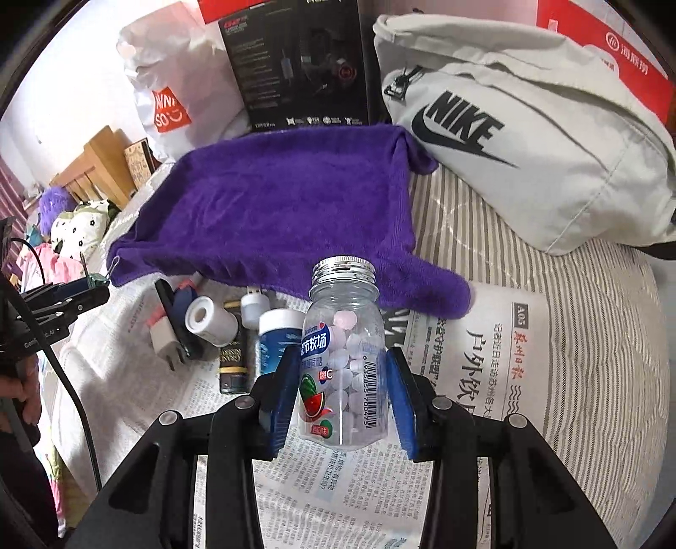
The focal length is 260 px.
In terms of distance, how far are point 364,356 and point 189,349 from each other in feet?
0.52

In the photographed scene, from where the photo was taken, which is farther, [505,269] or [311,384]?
[505,269]

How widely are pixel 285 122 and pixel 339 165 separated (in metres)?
0.17

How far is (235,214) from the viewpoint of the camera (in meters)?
0.27

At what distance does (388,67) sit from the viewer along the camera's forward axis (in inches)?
9.96

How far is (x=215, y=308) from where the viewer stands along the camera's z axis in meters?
0.17

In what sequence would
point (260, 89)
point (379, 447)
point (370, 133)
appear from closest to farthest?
point (379, 447)
point (370, 133)
point (260, 89)

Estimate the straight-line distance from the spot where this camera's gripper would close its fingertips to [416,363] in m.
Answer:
0.07

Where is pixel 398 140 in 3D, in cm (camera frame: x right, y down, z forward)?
(6.1, -16.5, 25.4)

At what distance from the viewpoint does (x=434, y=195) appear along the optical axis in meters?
0.26

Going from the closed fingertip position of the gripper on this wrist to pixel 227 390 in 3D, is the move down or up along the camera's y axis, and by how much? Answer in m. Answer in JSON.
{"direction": "down", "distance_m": 0.039}

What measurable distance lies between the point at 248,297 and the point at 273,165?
209 millimetres

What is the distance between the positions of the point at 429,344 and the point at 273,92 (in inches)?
16.10

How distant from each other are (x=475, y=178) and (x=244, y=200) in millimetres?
258

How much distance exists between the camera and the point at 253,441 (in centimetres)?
6.2

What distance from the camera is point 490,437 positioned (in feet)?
0.20

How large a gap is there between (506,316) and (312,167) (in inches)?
10.46

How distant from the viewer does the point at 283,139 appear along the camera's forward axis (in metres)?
0.30

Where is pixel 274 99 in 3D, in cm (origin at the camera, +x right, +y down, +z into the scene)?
(-11.0, -29.9, 32.3)

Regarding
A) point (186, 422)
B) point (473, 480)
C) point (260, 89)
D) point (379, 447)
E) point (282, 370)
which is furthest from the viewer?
point (260, 89)

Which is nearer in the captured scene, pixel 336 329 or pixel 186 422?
pixel 186 422

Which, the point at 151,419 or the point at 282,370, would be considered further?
the point at 151,419

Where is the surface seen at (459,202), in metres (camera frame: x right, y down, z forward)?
(0.123, -0.091, 0.246)

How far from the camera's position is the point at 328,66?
0.26 meters

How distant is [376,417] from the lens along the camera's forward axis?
89 mm

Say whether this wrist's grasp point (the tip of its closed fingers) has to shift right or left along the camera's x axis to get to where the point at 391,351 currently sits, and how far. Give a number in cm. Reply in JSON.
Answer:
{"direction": "right", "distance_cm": 1.9}

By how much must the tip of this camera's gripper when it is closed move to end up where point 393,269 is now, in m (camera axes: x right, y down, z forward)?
(0.032, -0.049, 0.041)
